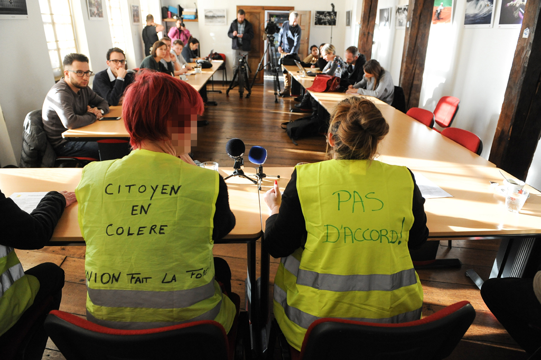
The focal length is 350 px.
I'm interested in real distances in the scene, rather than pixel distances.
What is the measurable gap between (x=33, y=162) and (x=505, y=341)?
11.0ft

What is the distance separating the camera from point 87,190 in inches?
39.0

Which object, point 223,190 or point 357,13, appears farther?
point 357,13

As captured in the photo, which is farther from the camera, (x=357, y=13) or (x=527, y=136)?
(x=357, y=13)

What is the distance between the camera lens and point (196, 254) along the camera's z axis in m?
1.00

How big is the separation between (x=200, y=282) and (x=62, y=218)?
863mm

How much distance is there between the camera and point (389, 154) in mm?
2445

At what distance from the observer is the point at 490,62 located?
3.80 meters

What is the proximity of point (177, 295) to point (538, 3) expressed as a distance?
3144mm

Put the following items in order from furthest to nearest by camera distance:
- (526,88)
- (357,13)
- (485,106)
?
(357,13) → (485,106) → (526,88)

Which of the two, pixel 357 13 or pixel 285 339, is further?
pixel 357 13

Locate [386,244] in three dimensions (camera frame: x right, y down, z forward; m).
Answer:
(0.36, 0.20, 1.07)

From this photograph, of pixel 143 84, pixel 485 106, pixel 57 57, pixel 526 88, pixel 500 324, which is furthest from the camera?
pixel 57 57

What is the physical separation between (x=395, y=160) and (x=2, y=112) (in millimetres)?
3572

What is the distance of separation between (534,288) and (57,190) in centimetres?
217

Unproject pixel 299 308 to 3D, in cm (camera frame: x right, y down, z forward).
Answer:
(10, 43, 114)

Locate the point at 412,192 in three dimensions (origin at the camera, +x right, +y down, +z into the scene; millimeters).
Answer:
(462, 39, 1119)

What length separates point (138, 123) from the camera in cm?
106

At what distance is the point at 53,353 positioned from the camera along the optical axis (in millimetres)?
1688

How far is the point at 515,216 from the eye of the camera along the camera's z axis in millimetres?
1617

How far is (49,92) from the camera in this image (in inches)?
110

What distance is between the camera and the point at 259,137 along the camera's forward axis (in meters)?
5.10

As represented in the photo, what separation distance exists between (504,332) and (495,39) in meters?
3.21
